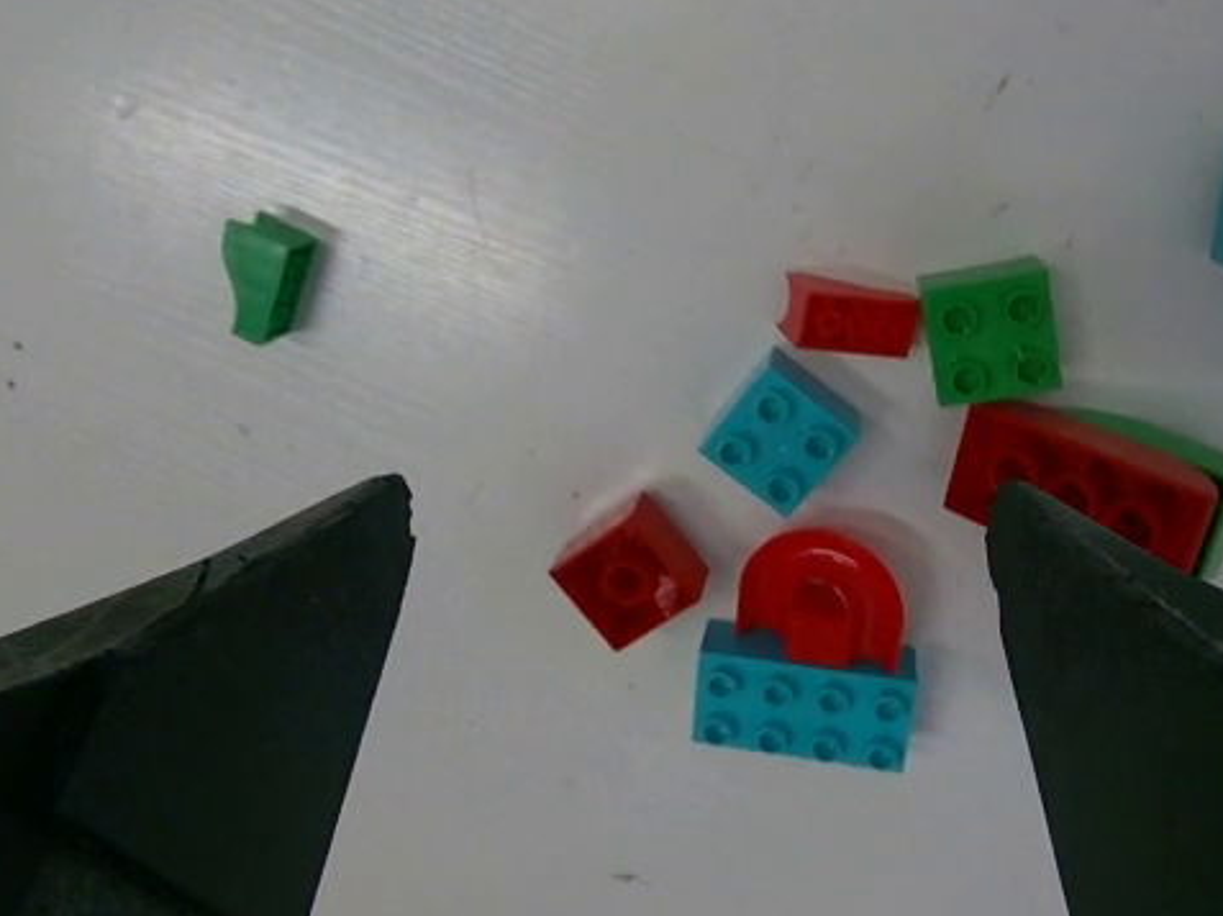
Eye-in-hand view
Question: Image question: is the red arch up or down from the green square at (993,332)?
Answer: Down.

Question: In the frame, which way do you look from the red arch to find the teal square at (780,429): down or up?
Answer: Up.

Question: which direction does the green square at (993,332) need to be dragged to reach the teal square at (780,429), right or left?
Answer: Left.

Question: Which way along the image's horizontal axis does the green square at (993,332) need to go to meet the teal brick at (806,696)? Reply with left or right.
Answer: Left.

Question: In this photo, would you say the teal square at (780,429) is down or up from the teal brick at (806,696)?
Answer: Up.

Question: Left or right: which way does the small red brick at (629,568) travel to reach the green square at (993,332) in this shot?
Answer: Right.

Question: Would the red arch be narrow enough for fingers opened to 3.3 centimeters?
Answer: No.

